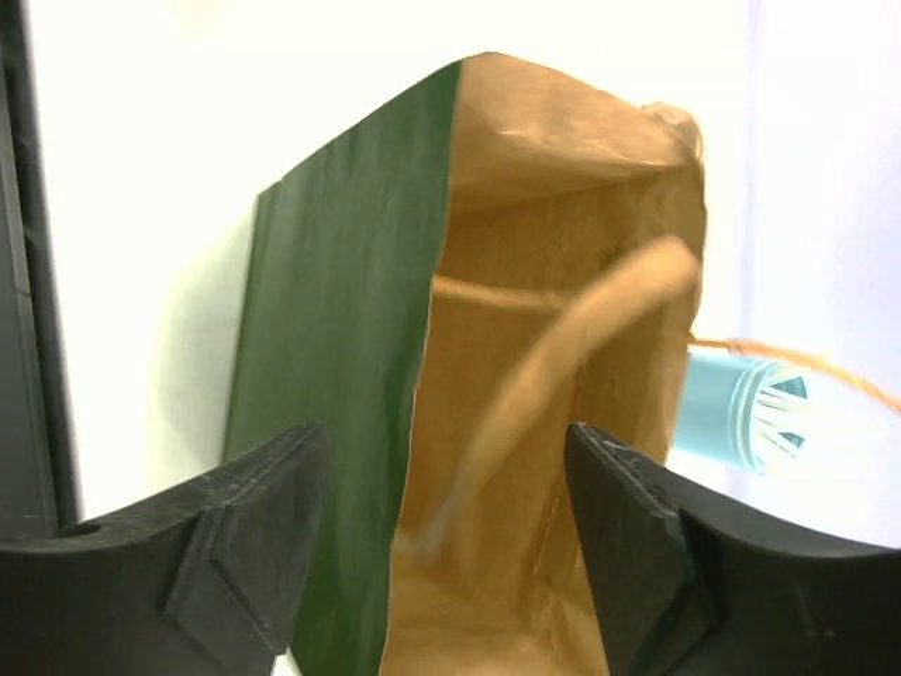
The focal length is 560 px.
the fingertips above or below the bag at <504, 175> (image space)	below
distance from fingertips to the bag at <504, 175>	0.144 metres
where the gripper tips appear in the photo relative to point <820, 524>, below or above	above
